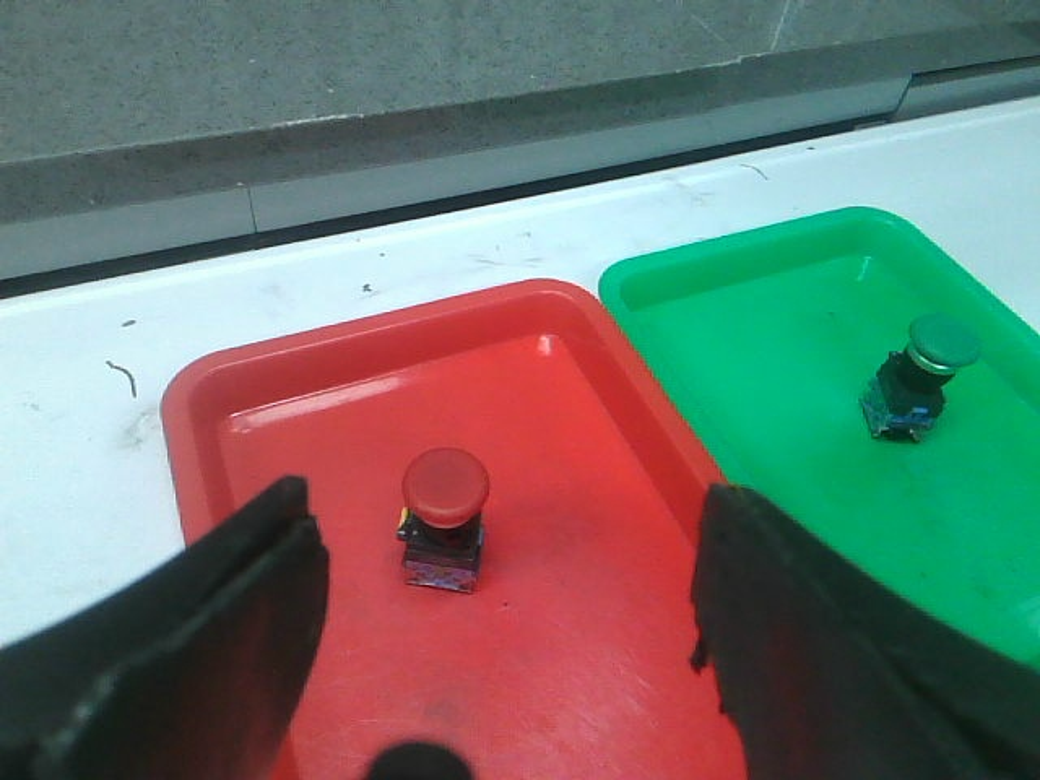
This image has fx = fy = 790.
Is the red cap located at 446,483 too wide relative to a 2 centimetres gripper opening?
Yes.
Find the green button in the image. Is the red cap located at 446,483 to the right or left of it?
Left.
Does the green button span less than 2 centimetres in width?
No.
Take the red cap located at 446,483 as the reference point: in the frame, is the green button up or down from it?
Up.
